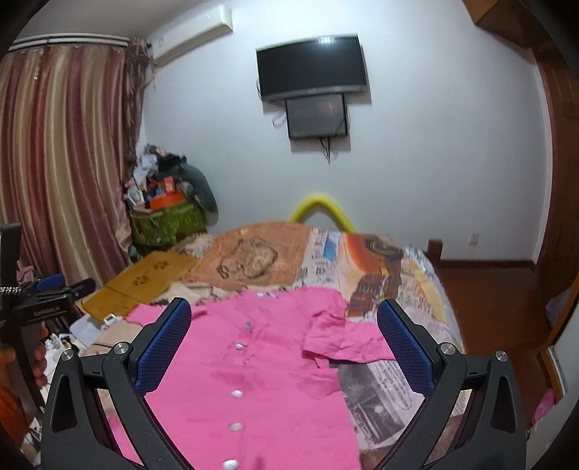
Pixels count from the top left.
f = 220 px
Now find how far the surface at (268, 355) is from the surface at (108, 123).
~221.0 cm.
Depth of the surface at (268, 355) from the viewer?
~34.1 cm.
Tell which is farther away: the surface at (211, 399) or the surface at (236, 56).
The surface at (236, 56).
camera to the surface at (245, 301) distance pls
~51.5 cm.
